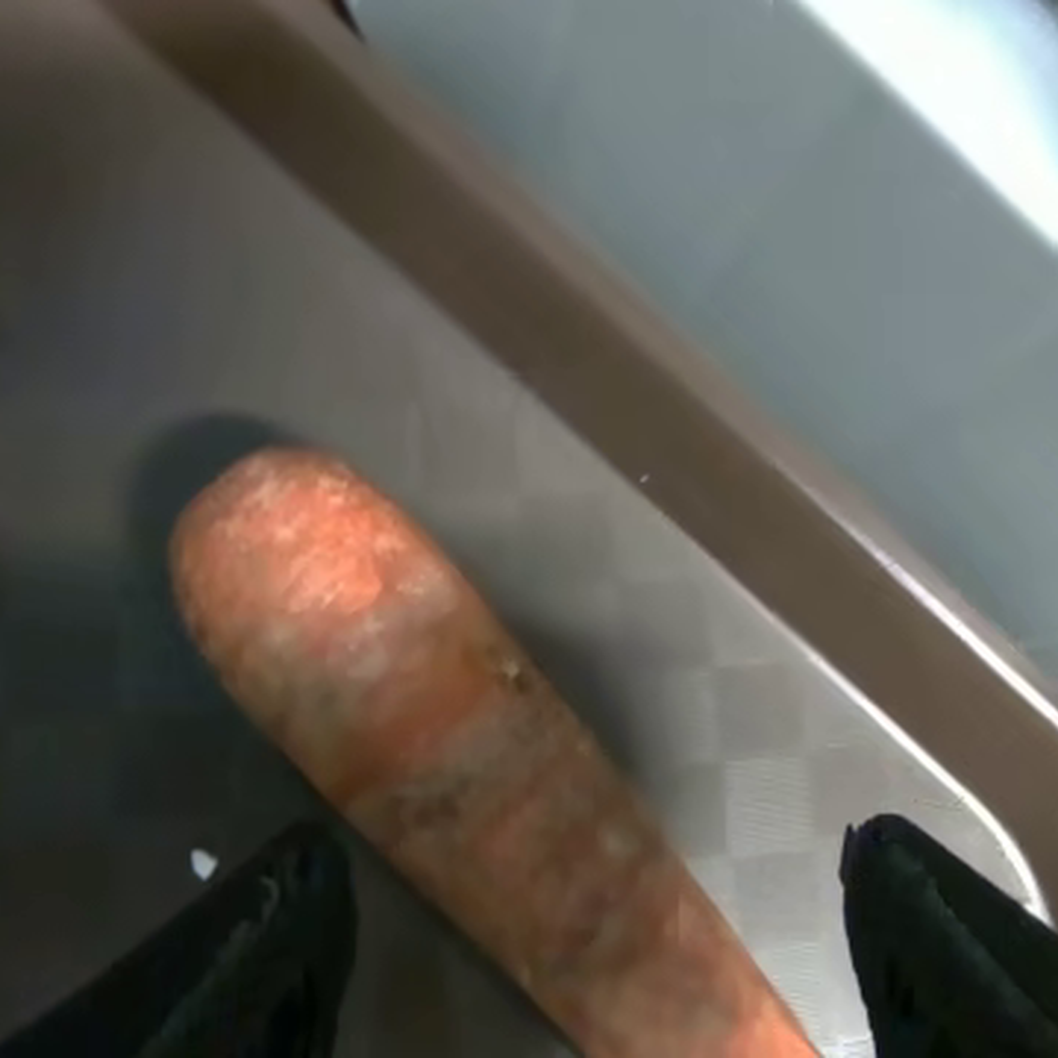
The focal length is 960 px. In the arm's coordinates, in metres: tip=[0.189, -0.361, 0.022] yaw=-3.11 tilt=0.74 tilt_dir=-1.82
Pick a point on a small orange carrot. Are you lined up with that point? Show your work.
Small orange carrot: at (415, 721)
Where the gripper would land, going straight down: (577, 866)
Offset right in the image ≈ -0.018 m
Offset up in the image ≈ 0.014 m
Image right, in the arm's axes = (cos(yaw), sin(yaw)) = (cos(-3.11), sin(-3.11)) = (-1.000, -0.032)
Image up, in the arm's axes = (-sin(yaw), cos(yaw)) = (0.032, -1.000)
Move = offset right · image right + offset up · image up = -0.018 · (-1.000, -0.032) + 0.014 · (0.032, -1.000) = (0.018, -0.013) m
New position = tip + move = (0.189, -0.361) + (0.018, -0.013) = (0.207, -0.374) m
Distance to move = √(0.018² + (-0.013)²) = 0.022 m
Lined up (within 0.02 m)? 0.022 ≥ 0.02, so no
